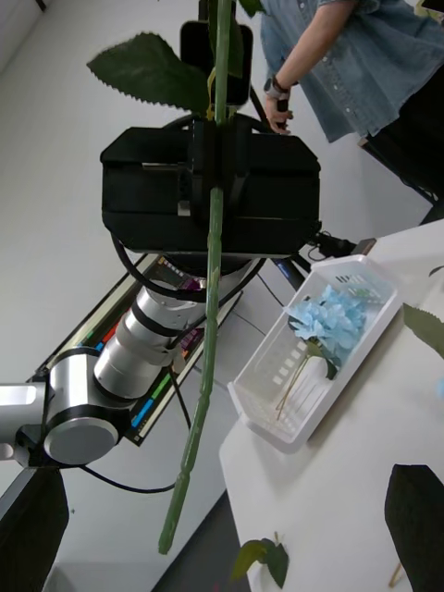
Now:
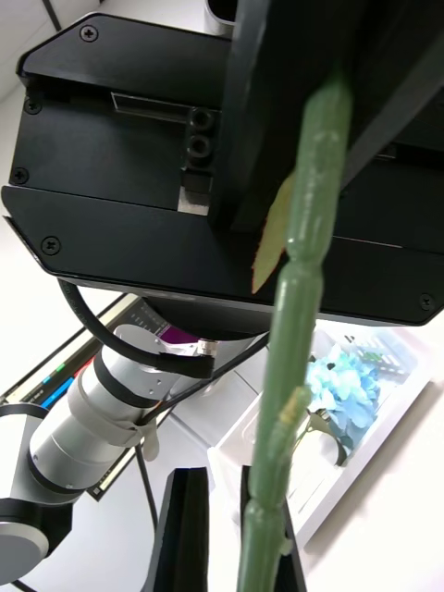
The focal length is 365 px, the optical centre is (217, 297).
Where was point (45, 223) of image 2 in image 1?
[122, 226]
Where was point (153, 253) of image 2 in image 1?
[168, 234]
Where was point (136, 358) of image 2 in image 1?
[163, 293]
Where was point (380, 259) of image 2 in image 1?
[270, 225]
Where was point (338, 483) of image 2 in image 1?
[330, 392]
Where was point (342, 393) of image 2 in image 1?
[330, 323]
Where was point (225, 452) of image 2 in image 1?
[242, 385]
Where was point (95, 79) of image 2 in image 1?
[134, 158]
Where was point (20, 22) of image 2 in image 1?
out of view
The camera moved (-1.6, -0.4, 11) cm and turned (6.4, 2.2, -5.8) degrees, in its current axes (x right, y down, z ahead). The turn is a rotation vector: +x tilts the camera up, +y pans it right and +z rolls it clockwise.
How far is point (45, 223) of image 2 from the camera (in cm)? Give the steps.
In image 1: (122, 226)
Lens distortion: small
With the camera's turn undone = (122, 226) rotated by (-6.4, -2.2, 5.8) degrees = (114, 257)
Parallax in x = 114 - 45 = 69 px
Pixels from centre = 114 - 217 = -103 px
Depth = (focal length · move right - pixels from centre · move ahead) / parallax = (365 · (-1.6) - (-103) · 11) / 69 = (-584 - (-1133)) / 69 = 549 / 69 = 8.0 cm
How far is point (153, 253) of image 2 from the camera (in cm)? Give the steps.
In image 1: (168, 234)
Lens distortion: small
With the camera's turn undone = (168, 234) rotated by (-6.4, -2.2, 5.8) degrees = (159, 270)
Parallax in y = 270 - 253 = 17 px
Pixels from centre = 270 - 297 = -27 px
Depth = (focal length · move down - pixels from centre · move ahead) / parallax = (365 · (-0.4) - (-27) · 11) / 17 = (-146 - (-297)) / 17 = 151 / 17 = 8.9 cm
